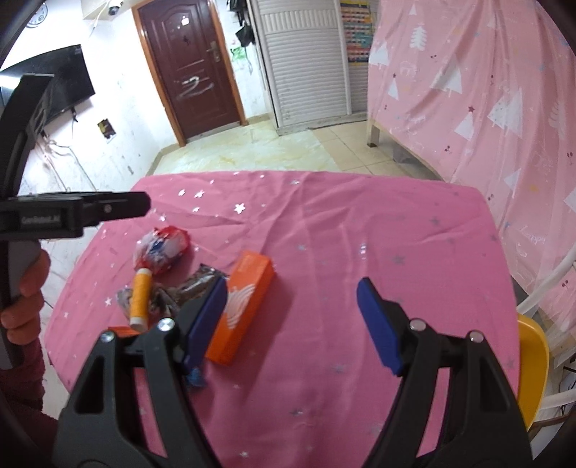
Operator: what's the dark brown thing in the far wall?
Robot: It's a closed door.
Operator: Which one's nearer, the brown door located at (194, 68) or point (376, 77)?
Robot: Looking at the brown door located at (194, 68) and point (376, 77), what sits nearer the lens is point (376, 77).
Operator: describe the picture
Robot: A gripper is over a table with a pink star-print cover and a few small items on its left side, with a brown door and a pink curtain in the room behind.
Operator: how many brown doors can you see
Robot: just one
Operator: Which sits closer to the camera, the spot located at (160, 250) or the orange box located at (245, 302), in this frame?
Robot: Between the spot located at (160, 250) and the orange box located at (245, 302), the one closer to the camera is the orange box.
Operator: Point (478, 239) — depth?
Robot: Point (478, 239) is at a depth of 0.17 m.
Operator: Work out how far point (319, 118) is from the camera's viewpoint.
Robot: By my estimate, point (319, 118) is 2.01 m from the camera.
